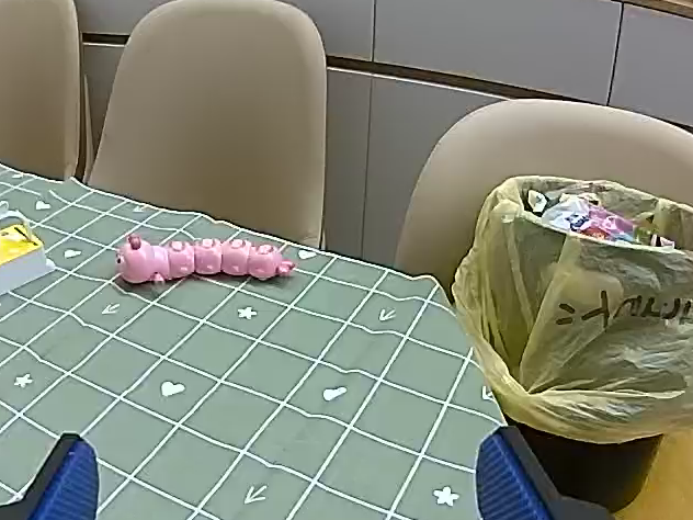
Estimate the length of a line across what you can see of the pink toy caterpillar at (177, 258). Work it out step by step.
True span ≈ 13.6 cm
Edge pixels: (115, 258), (285, 258)
Span in the image = 285 − 115 = 170 px
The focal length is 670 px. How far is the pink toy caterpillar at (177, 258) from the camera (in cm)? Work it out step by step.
Depth = focal length × true span ÷ span in the image = 670 × 13.6 ÷ 170 = 53.6 cm
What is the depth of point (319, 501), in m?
0.364
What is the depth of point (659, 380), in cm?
42.5
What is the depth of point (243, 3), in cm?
106.3
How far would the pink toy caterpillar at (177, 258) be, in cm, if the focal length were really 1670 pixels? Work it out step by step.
Depth = focal length × true span ÷ span in the image = 1670 × 13.6 ÷ 170 = 133.6 cm
